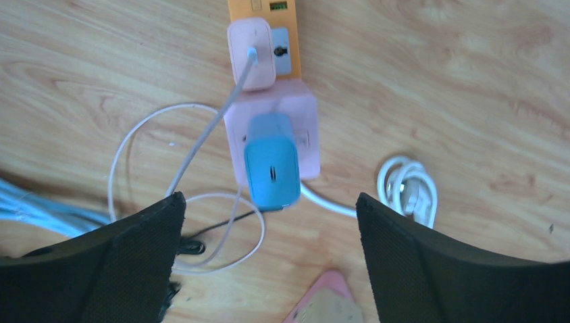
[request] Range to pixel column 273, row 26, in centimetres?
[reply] About 21.5 centimetres.
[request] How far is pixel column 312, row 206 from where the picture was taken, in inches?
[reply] About 12.6 inches.
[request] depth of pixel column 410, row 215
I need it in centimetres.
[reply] About 30.6 centimetres.
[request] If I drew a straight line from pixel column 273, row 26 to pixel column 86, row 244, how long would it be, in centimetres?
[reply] About 18.9 centimetres.
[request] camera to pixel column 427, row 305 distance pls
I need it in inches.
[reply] About 3.0 inches.
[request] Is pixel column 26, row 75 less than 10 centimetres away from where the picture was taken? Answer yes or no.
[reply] No.
